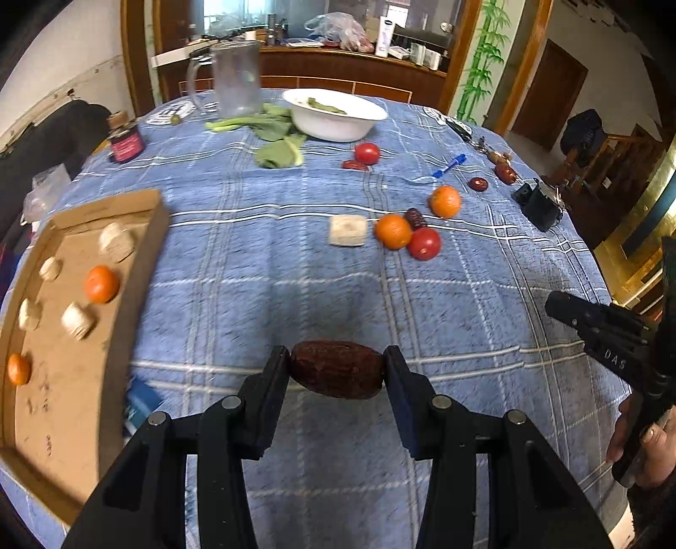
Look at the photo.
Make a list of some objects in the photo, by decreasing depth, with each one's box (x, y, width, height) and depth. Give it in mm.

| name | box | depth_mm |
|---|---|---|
| green leafy vegetable | [263, 103, 29, 15] | 352 |
| white bowl | [283, 89, 104, 53] | 339 |
| green leafy vegetable | [205, 114, 87, 27] | 320 |
| green leafy vegetable | [255, 134, 52, 35] | 297 |
| red cherry tomato | [354, 143, 26, 22] | 291 |
| red cherry tomato | [341, 160, 28, 11] | 284 |
| orange fruit | [428, 186, 33, 33] | 247 |
| red cherry tomato | [407, 227, 34, 34] | 214 |
| orange fruit | [374, 214, 38, 36] | 213 |
| blue packet | [124, 376, 38, 59] | 131 |

